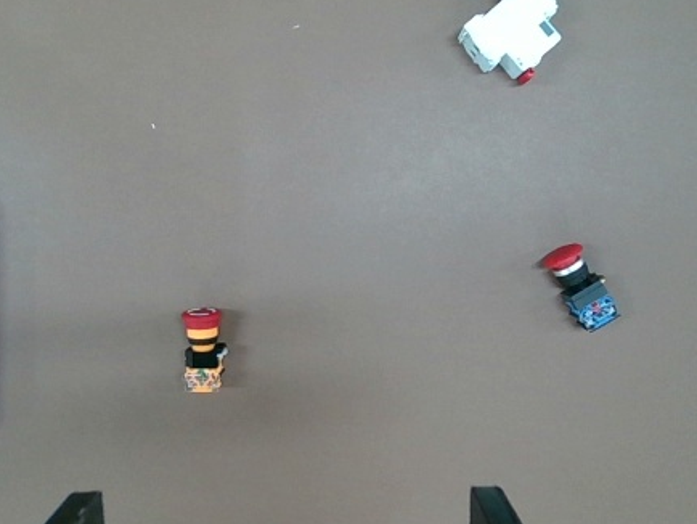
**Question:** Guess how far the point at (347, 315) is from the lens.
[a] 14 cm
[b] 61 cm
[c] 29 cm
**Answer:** b

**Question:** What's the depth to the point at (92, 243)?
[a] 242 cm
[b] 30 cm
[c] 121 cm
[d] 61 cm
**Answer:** d

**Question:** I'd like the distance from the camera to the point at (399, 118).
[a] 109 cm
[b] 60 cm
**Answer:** b

